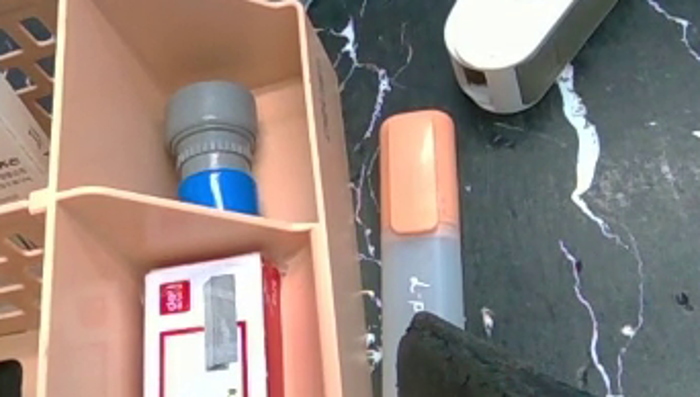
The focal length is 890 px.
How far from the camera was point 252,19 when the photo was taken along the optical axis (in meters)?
0.296

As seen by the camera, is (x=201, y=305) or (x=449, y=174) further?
(x=449, y=174)

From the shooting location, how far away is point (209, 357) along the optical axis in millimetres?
246

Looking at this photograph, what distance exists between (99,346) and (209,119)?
0.094 m

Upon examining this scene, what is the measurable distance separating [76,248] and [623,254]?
155mm

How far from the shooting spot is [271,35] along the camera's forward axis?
302 mm

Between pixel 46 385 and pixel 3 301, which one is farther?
pixel 3 301

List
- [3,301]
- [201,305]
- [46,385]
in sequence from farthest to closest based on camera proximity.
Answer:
[3,301] > [201,305] > [46,385]

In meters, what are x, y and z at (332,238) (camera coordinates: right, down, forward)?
(-0.006, 0.012, 0.261)

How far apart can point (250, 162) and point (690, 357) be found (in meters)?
0.141

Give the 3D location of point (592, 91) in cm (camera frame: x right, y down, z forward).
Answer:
(7.3, -3.3, 30.0)

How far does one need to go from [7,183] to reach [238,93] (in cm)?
8.6

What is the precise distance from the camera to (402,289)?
0.895ft

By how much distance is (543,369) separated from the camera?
0.872ft

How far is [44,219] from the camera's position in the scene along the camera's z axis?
231 mm

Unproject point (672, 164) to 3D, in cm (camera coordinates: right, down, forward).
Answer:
(9.0, -1.0, 28.3)

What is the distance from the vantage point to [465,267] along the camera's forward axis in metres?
0.285

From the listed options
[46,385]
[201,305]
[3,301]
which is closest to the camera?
[46,385]

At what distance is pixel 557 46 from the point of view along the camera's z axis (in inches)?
11.46

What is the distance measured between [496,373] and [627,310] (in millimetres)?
158

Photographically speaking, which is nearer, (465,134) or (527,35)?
(527,35)

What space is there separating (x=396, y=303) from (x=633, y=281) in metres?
0.065

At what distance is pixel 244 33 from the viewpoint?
0.988 ft
